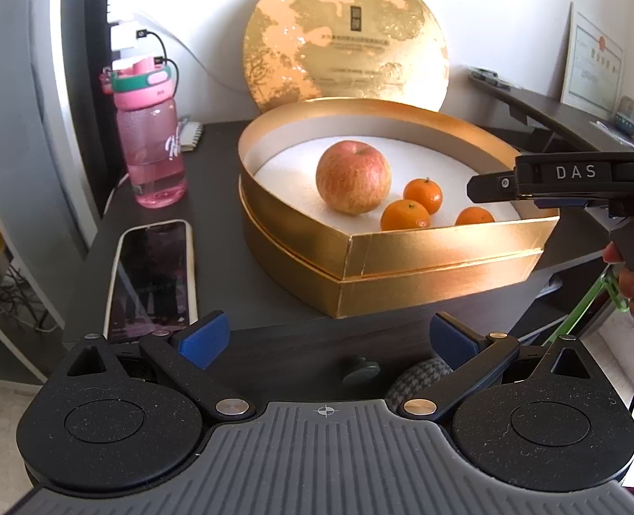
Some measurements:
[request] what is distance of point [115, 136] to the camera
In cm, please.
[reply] 42.4 cm
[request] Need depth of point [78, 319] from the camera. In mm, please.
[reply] 229 mm
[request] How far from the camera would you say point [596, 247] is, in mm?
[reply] 357 mm
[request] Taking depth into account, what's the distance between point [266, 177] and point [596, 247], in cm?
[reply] 50.8 cm
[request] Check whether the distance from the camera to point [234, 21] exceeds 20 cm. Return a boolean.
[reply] true
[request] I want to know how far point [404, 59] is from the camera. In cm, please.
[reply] 45.2 cm
